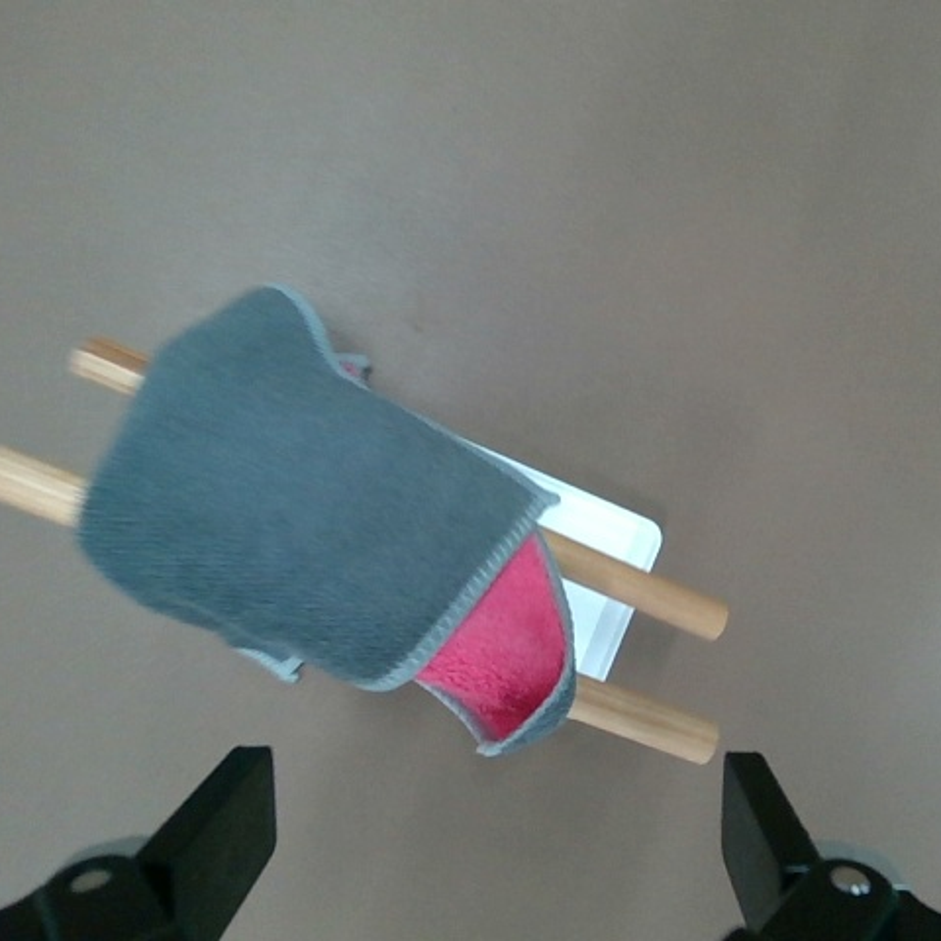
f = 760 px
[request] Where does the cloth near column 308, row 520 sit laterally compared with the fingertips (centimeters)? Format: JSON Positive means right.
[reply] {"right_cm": -6.2}
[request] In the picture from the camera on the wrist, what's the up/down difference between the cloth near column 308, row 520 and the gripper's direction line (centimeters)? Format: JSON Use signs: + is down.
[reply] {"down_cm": -4.4}
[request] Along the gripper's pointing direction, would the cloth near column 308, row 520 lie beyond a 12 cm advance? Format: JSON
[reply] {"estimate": false}
